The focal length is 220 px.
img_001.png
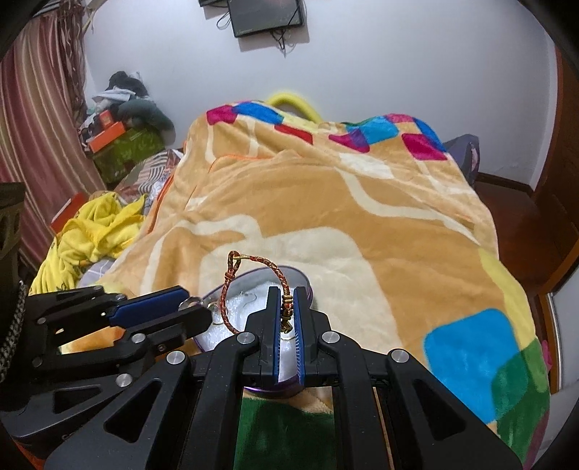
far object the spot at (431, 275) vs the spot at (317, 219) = the spot at (317, 219)
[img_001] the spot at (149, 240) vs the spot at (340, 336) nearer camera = the spot at (340, 336)
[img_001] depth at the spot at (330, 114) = 118.6 cm
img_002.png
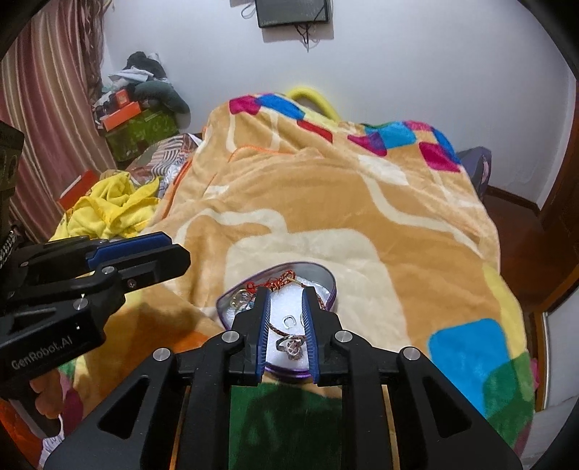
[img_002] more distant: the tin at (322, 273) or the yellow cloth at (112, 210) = the yellow cloth
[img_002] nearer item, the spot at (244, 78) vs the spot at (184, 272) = the spot at (184, 272)
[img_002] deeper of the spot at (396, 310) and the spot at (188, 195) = the spot at (188, 195)
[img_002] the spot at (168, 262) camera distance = 10.8 cm
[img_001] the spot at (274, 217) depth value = 24.7 cm
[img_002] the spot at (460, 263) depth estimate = 19.3 cm
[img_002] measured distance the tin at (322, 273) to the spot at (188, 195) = 39.8 cm
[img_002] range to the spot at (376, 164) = 49.3 cm
